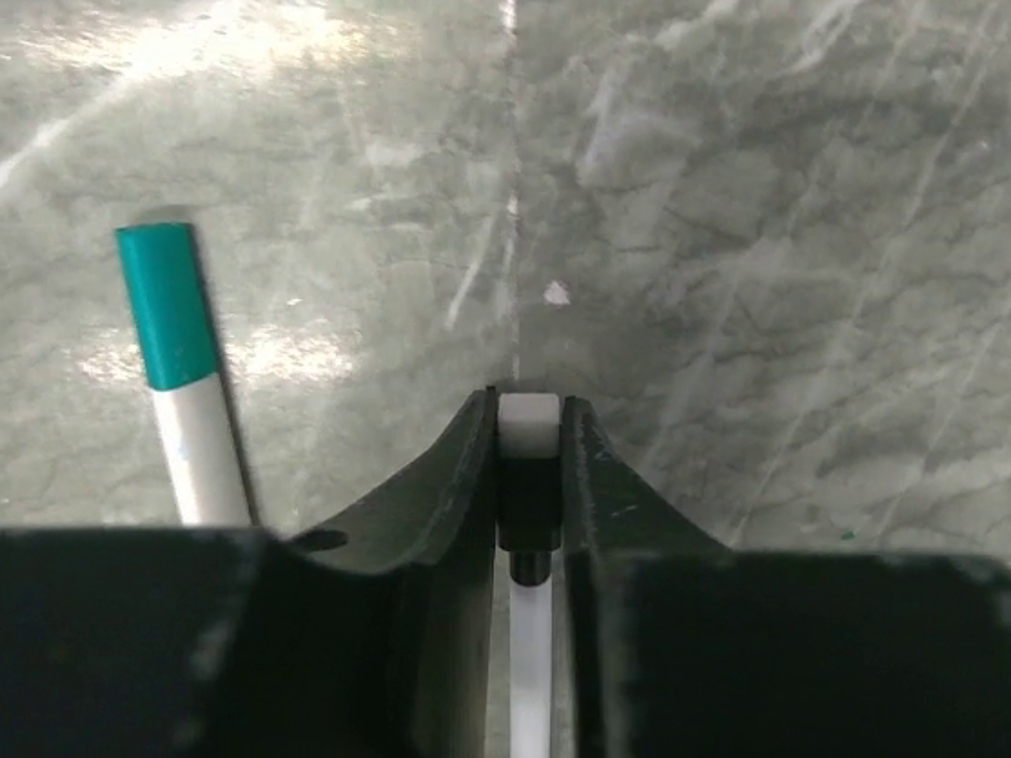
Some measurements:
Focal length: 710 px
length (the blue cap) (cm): 3.1
